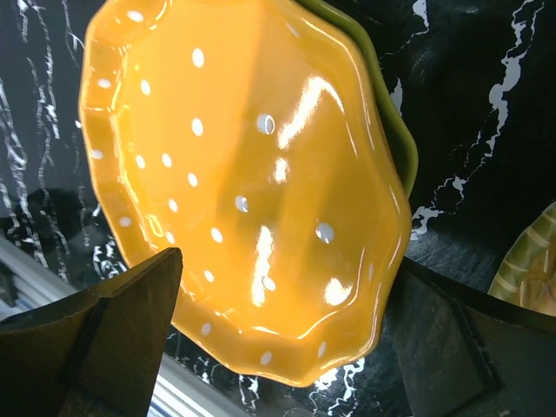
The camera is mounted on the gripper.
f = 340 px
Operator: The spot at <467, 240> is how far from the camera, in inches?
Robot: 6.0 inches.
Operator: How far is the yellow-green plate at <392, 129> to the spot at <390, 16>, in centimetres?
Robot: 5.0 centimetres.
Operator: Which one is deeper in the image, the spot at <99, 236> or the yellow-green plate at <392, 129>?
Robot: The spot at <99, 236>.
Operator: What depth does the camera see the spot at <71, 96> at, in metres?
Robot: 0.242 metres.
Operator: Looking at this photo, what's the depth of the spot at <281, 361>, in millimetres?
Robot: 168 millimetres.
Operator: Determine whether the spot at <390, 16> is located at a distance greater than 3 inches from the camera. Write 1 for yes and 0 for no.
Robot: 1
